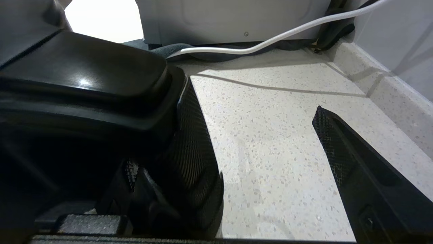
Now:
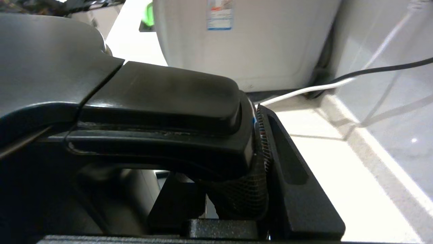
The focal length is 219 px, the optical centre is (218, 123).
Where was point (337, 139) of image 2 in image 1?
[358, 95]
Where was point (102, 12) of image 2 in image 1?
out of view
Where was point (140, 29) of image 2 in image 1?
out of view
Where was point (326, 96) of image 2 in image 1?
[342, 44]
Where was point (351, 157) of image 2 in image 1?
[378, 115]
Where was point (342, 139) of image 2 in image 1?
[365, 94]
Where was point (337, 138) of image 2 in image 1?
[358, 94]
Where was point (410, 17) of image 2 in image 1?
out of view
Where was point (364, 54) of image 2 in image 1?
out of view
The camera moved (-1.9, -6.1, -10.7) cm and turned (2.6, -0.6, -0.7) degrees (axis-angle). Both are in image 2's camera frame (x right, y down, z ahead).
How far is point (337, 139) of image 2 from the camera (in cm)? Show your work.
Same point in image 1: (358, 95)
Lens distortion: small
Corrected for the turn = (358, 95) rotated by (-2.6, 0.6, 0.7) degrees = (361, 107)
Shift in y = 107 − 139 = -32 px
Pixels from centre = 107 − 123 = -16 px
Depth = (focal length × move down − pixels from centre × move ahead) ÷ shift = (219 × (-6.1) − (-16) × (-10.7)) ÷ (-32) = (-1335.9 − 171.2) ÷ (-32) = -1507.1 ÷ (-32) = 47.1 cm
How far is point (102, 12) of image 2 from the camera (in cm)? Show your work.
Same point in image 1: out of view, so can't triangulate
Depth by eye ≈ 133.8 cm
